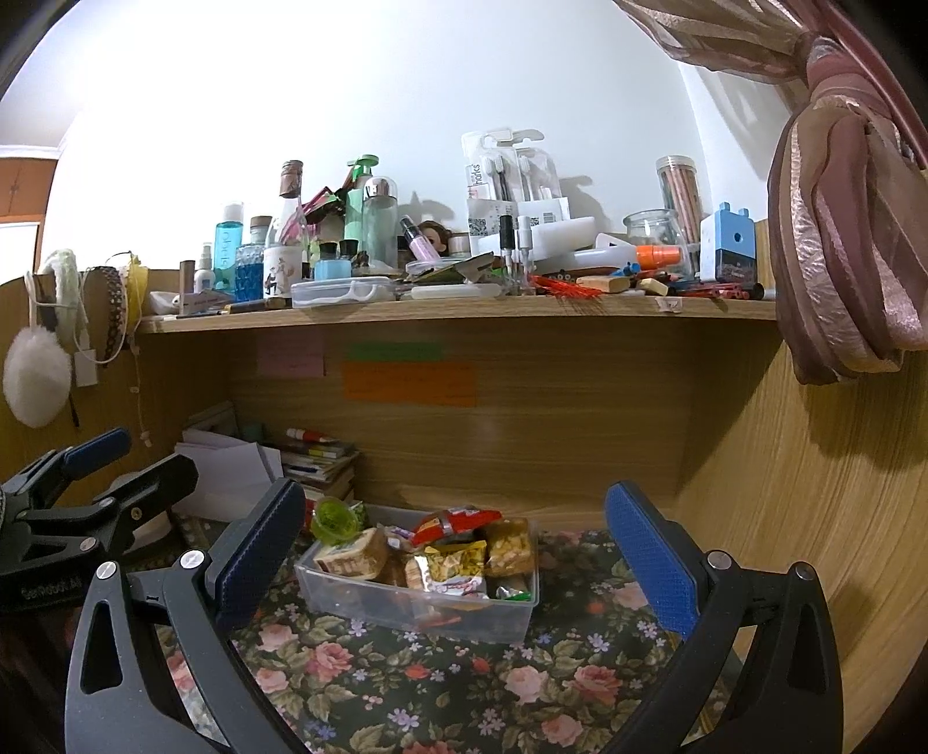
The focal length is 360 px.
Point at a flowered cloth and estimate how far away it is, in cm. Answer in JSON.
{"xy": [452, 689], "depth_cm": 24.0}
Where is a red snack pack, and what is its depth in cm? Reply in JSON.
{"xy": [449, 522], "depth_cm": 34.5}
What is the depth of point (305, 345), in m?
0.535
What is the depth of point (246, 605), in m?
0.063
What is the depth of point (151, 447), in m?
0.392
